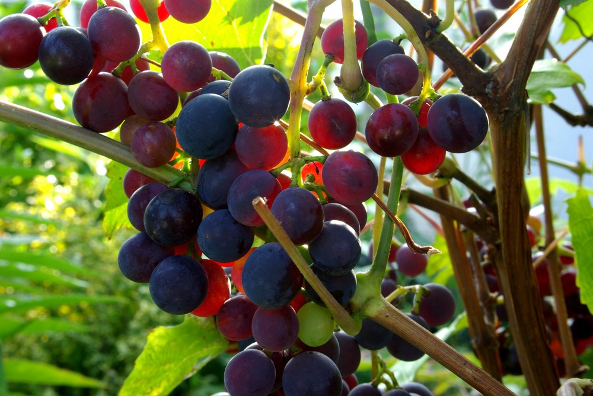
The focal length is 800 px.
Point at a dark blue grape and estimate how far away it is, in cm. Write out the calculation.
Pixel: (206, 126)
Edge pixels: (200, 158), (213, 93)
Size in pixels = √((213 - 200)² + (158 - 93)²) = 66 px
Actual size ≈ 1.8 cm
Depth = focal length · actual size / size in pixels = 800 · 1.8 / 66 = 21.8 cm
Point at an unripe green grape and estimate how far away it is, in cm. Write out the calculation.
Pixel: (315, 324)
Edge pixels: (311, 301), (318, 345)
Size in pixels = √((318 - 311)² + (345 - 301)²) = 45 px
Actual size ≈ 1.3 cm
Depth = focal length · actual size / size in pixels = 800 · 1.3 / 45 = 23.1 cm
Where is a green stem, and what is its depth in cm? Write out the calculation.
Pixel: (306, 269)
Edge pixels: (254, 199), (354, 333)
Size in pixels = √((354 - 254)² + (333 - 199)²) = 167 px
Actual size ≈ 4.2 cm
Depth = focal length · actual size / size in pixels = 800 · 4.2 / 167 = 20.1 cm
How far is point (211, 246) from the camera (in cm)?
21.2
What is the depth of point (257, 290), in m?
0.205
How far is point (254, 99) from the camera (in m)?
0.199
